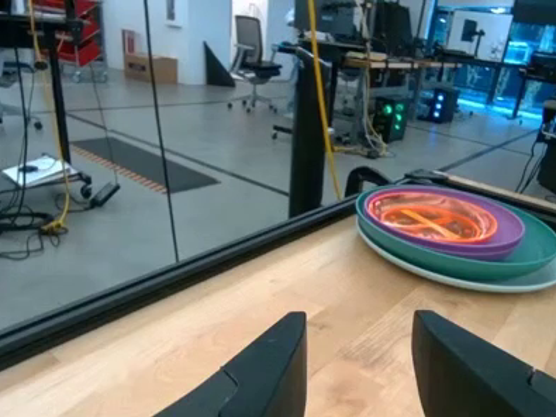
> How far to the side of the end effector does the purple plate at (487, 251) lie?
17.6 centimetres to the right.
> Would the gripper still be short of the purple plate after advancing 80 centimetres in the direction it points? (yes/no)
No.
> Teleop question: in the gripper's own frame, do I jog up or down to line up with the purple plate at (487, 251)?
Down.
